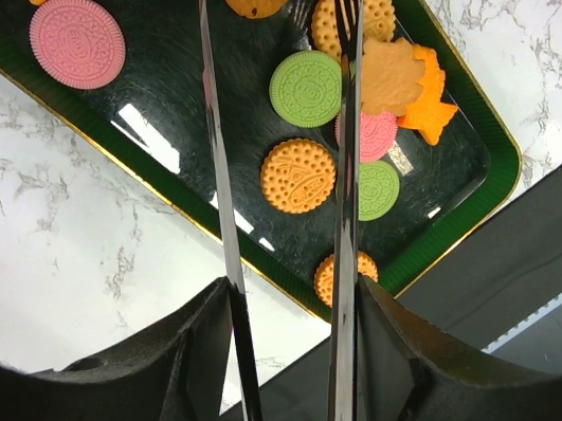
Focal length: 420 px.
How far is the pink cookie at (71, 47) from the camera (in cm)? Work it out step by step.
True size ≈ 4.4 cm
Endpoints: (47, 72), (107, 12)
Size in the image = √((107 - 47)² + (72 - 12)²) = 85 px
Distance from the camera = focal length · true size / size in the image = 420 · 4.4 / 85 = 21.7 cm
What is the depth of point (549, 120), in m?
0.299
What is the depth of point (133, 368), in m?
0.069
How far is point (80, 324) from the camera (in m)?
0.292
